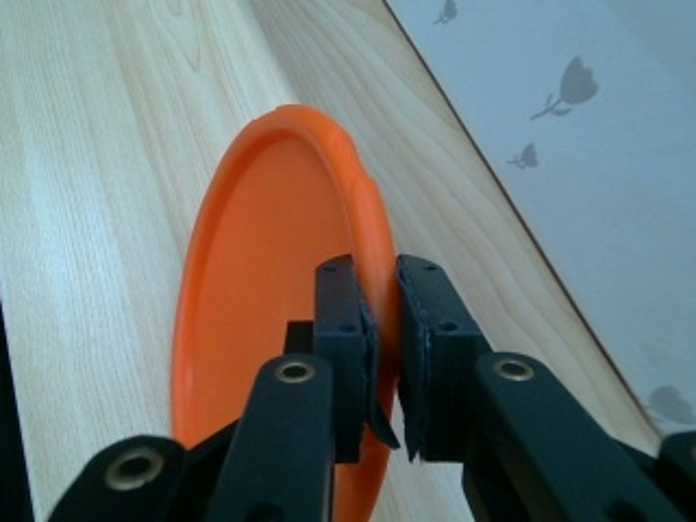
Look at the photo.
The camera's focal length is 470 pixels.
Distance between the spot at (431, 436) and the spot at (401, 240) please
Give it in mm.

176mm

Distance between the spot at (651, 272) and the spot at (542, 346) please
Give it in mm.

63mm

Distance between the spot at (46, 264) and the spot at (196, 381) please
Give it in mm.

98mm

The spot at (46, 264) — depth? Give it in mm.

225mm

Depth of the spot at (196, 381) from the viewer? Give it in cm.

20.4cm

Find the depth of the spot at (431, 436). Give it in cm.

7.9cm

